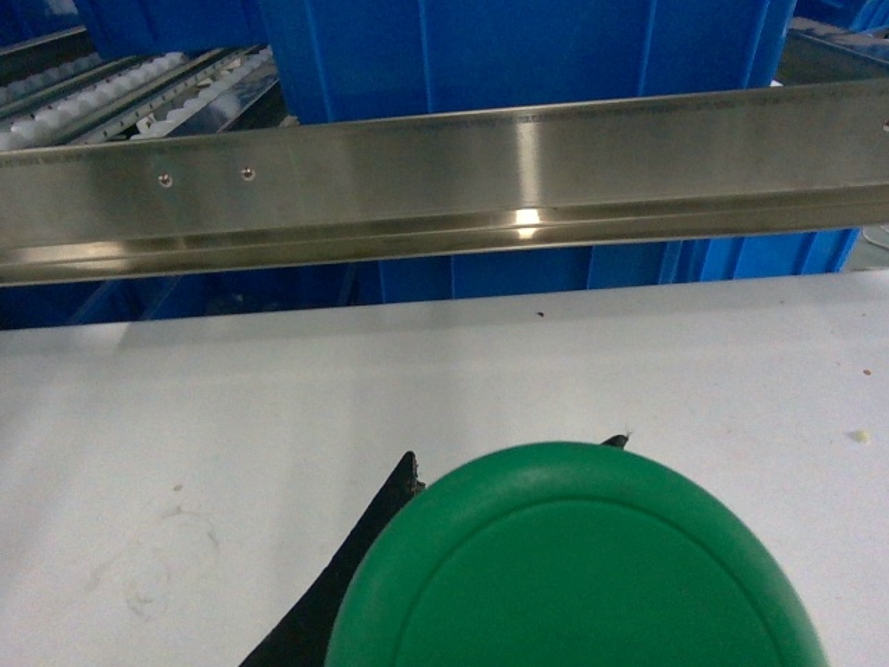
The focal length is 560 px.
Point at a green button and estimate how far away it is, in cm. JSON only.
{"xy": [577, 563], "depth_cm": 7.3}
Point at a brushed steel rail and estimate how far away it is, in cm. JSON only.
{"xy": [445, 182], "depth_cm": 36.4}
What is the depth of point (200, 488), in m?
0.380
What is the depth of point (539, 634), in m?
0.067
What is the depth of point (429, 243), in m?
0.398
